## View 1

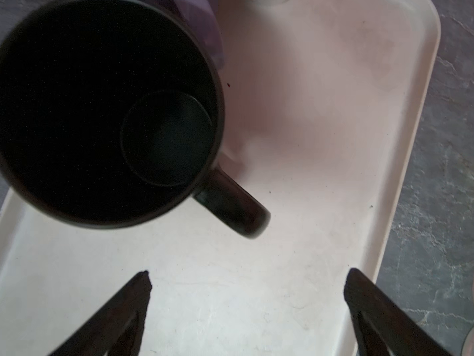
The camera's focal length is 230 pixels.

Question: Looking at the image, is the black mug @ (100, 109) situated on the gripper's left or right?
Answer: Hmm, left.

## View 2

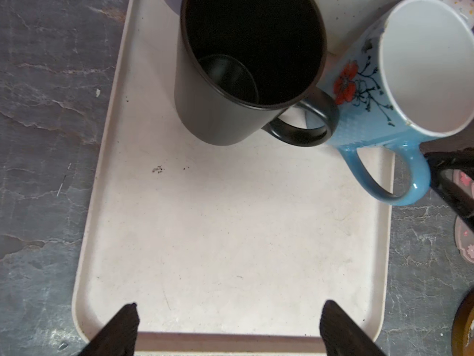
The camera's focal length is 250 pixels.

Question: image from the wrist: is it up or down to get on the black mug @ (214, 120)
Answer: It has to go up to point at the black mug @ (214, 120).

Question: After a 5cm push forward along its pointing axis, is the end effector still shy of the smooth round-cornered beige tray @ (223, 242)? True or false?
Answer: True.

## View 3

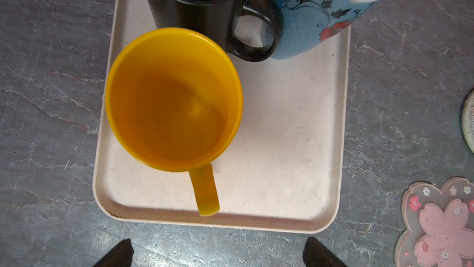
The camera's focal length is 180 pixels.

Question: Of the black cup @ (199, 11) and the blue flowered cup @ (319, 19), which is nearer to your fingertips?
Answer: My pick is the black cup.

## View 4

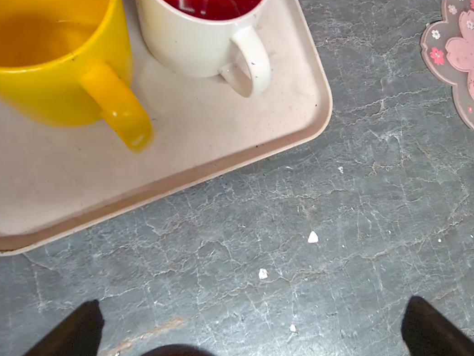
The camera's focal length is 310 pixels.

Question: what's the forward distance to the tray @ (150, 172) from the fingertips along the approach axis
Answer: Around 12.6cm forward.

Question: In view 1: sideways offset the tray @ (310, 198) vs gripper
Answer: About 5.4cm to the right.

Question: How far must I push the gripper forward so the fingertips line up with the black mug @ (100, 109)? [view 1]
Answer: 7.4cm along the approach axis.

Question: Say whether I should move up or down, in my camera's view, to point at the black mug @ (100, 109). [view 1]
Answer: Shift up, then it points at the black mug @ (100, 109).

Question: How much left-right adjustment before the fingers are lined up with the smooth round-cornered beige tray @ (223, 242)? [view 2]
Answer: Close to 0.3cm to the left.

